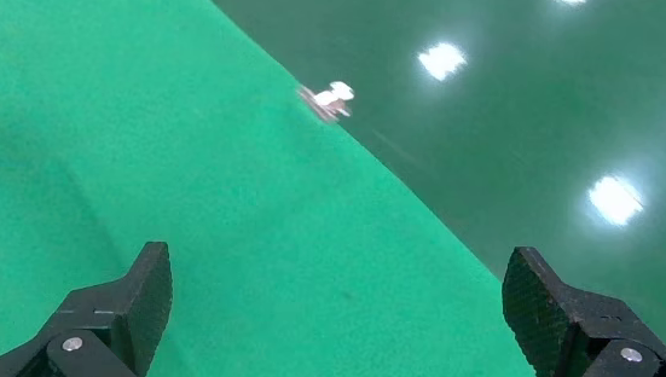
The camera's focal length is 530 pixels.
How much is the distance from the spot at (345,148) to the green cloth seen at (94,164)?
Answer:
13 inches
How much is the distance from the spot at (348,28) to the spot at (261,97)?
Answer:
7 inches
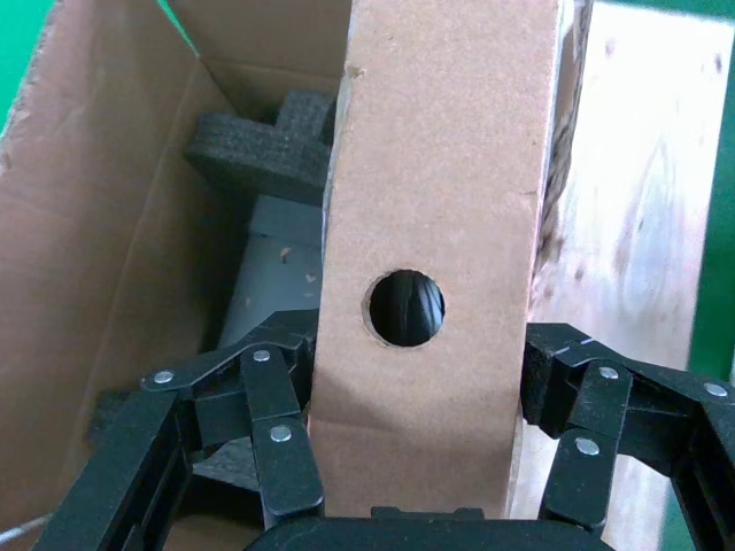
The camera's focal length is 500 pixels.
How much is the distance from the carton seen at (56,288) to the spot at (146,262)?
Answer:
3 inches
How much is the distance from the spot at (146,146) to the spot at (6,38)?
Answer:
12 inches
